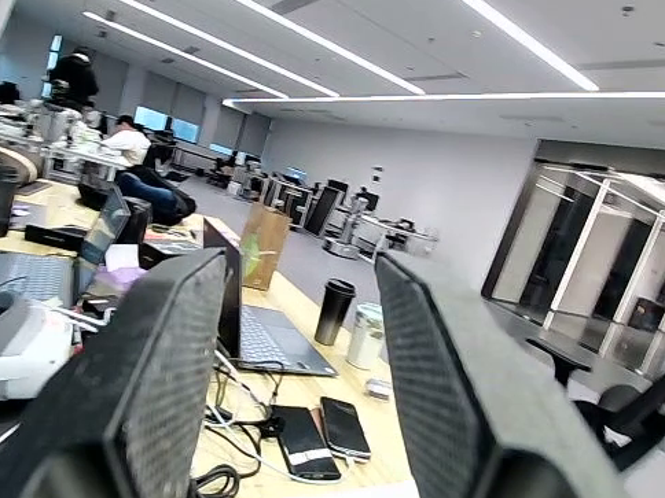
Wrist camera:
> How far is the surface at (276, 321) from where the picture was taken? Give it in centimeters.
118.2 cm
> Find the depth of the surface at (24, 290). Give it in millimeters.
847 mm
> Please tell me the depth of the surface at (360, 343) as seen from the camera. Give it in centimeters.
105.9 cm
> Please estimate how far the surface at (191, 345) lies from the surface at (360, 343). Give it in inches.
39.8 in
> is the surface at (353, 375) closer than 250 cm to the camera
yes
